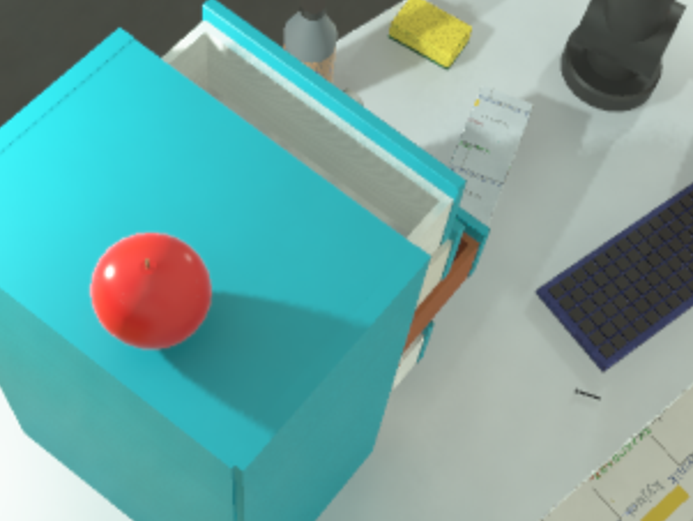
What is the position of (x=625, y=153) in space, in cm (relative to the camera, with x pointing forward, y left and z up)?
(155.7, -36.9, 14.2)

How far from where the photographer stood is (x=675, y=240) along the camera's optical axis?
4.865 feet

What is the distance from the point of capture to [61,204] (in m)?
0.912

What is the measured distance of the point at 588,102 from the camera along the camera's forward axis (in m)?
1.579

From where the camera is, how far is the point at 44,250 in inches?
35.21

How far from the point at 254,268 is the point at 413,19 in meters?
0.775

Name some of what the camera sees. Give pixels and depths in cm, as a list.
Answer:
- box (489, 148): 146.2 cm
- sponge (429, 31): 158.0 cm

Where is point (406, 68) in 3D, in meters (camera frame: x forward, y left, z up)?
(1.591, -0.081, 0.255)

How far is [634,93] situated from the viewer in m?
1.559

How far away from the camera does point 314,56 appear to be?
1.441 m

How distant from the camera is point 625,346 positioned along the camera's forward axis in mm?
1414

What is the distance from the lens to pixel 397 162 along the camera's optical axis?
993 millimetres
